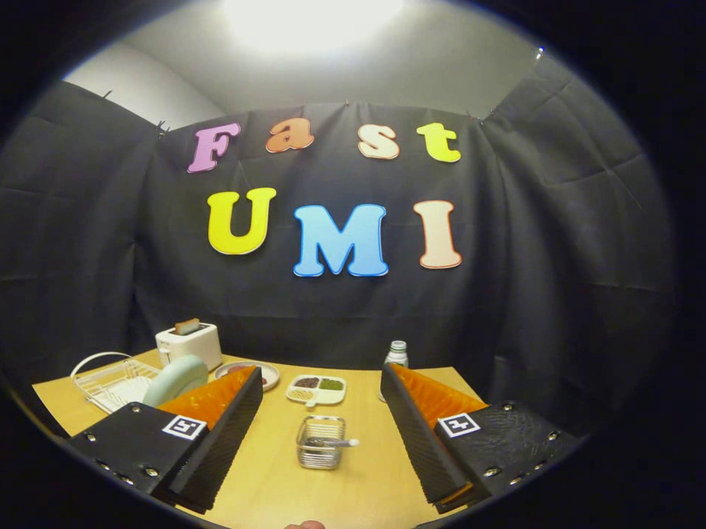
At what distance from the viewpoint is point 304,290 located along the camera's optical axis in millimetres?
871

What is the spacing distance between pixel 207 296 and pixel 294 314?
15.26 inches

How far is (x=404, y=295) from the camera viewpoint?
869 millimetres

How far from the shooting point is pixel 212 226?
35.18 inches

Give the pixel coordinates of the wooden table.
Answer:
[356,484]

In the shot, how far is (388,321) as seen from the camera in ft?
2.810

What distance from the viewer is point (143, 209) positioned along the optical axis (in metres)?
0.880

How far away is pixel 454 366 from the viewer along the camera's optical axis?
83.6cm

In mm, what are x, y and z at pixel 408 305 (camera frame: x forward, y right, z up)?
(864, 207, -170)

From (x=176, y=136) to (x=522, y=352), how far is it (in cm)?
212.4

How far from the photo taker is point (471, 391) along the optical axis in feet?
1.730

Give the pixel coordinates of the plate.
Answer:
(176, 378)

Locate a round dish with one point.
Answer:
(260, 372)

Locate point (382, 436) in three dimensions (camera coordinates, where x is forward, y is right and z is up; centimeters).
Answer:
(36.4, 7.2, -39.2)

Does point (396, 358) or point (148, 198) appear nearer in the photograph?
point (396, 358)

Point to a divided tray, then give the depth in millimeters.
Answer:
(317, 389), 557 millimeters

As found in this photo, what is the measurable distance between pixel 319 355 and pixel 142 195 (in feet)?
4.344

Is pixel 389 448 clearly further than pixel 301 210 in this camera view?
No

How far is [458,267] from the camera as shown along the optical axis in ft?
2.880

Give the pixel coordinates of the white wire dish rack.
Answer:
(109, 380)

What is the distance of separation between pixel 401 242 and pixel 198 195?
3.032 feet

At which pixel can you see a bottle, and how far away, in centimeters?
[396,354], 50.2 centimeters
